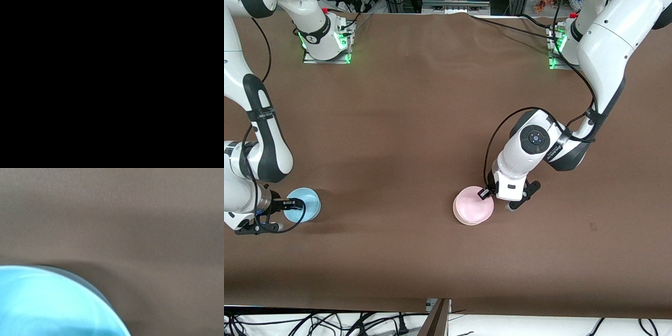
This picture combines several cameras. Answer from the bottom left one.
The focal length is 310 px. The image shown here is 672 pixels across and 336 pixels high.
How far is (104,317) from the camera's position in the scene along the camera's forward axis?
18.0 centimetres

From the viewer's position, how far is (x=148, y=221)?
174mm

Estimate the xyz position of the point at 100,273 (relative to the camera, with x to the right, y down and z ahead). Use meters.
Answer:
(-0.006, 0.013, 0.181)

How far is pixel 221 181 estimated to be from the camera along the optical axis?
0.553 feet

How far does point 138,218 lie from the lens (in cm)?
17.4

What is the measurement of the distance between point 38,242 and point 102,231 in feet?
0.123

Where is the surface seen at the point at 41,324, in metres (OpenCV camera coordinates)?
(-0.042, 0.043, 0.182)

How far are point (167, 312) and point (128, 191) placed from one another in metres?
0.076

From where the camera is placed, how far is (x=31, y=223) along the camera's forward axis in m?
0.177

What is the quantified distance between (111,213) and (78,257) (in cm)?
3.2

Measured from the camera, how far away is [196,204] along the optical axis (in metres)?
0.172

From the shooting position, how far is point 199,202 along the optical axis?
171mm

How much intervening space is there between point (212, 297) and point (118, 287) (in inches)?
2.25

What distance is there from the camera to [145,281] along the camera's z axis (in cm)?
18.1

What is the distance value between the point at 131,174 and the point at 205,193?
0.142ft

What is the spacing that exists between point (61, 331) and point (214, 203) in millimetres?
117

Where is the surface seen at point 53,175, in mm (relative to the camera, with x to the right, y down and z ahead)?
(-32, -43, 171)

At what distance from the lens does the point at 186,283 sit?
18.0cm
